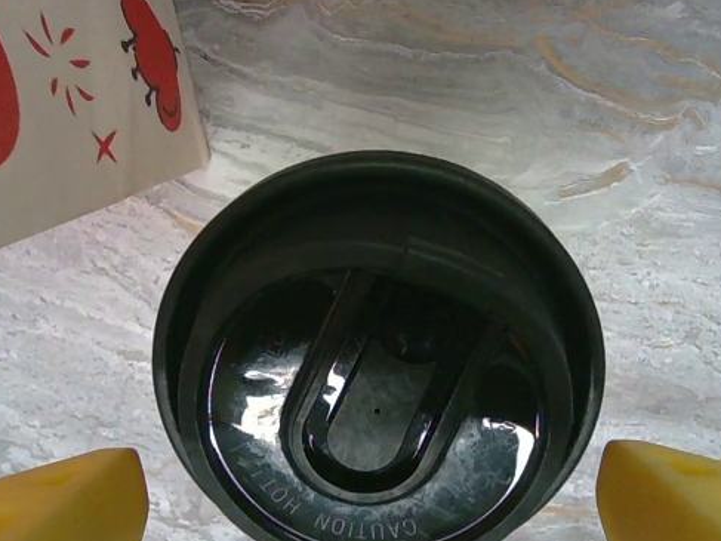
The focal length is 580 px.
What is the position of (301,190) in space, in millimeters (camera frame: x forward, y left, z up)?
(106, 11, 15)

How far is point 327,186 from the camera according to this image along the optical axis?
0.345 ft

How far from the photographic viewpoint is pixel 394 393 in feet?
0.33

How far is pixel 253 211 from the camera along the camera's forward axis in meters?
0.11

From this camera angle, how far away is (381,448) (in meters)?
0.10

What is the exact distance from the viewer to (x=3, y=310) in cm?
21.7

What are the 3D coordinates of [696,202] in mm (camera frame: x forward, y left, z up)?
(191, -113, 23)

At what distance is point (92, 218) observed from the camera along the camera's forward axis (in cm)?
20.4

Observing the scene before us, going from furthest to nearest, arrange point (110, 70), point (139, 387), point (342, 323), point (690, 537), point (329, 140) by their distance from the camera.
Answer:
point (139, 387)
point (329, 140)
point (110, 70)
point (342, 323)
point (690, 537)

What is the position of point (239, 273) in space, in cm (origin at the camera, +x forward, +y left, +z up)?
(9.4, 2.0, 0.0)

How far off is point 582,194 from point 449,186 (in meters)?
0.11

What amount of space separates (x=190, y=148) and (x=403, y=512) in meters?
0.13

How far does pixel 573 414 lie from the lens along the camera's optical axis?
0.346 ft

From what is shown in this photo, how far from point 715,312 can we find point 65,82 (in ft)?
0.69

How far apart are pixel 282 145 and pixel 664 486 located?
0.15m

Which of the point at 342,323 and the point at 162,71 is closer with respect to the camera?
the point at 342,323

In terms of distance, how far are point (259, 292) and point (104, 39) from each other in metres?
0.08

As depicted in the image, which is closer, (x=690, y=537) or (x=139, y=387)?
(x=690, y=537)

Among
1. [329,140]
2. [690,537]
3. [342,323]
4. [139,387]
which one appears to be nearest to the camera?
[690,537]

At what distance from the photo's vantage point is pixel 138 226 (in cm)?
20.4

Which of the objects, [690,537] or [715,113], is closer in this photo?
[690,537]

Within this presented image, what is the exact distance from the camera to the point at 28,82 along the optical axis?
0.343 feet

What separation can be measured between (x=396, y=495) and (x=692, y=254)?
14.8cm
